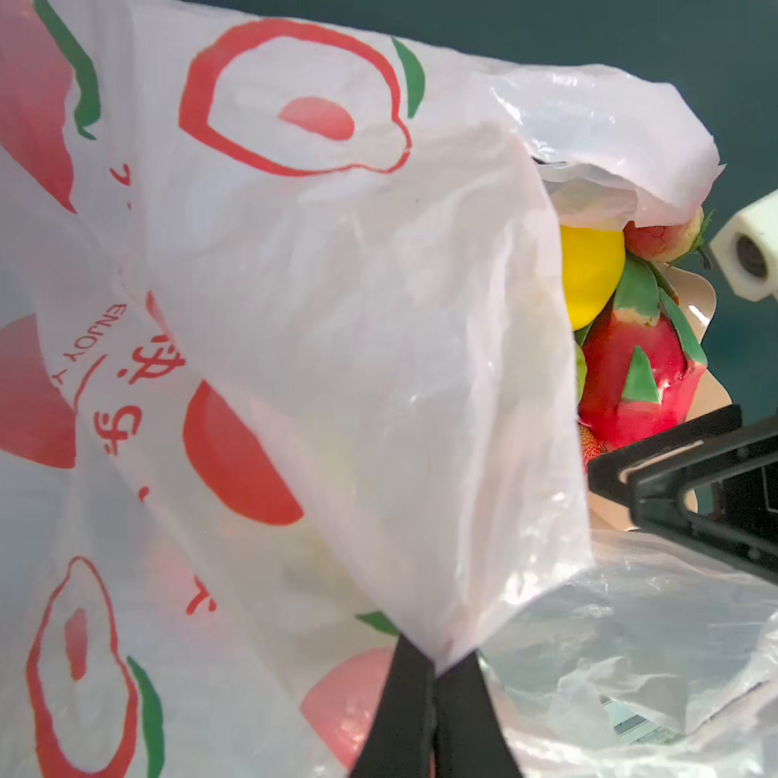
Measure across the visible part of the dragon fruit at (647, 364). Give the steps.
Physical span: about 8.5 cm
Edges: (586, 336), (696, 388)
Apparent span = sqrt((696 - 586)^2 + (388 - 336)^2) = 122 px
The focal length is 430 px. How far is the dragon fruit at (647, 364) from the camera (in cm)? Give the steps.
Depth = focal length * physical span / apparent span = 430 * 8.5 / 122 = 30.0 cm
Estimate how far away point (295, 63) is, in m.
0.108
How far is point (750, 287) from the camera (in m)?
0.162
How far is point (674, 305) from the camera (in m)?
0.322
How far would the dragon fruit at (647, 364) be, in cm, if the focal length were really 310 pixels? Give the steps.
Depth = focal length * physical span / apparent span = 310 * 8.5 / 122 = 21.6 cm
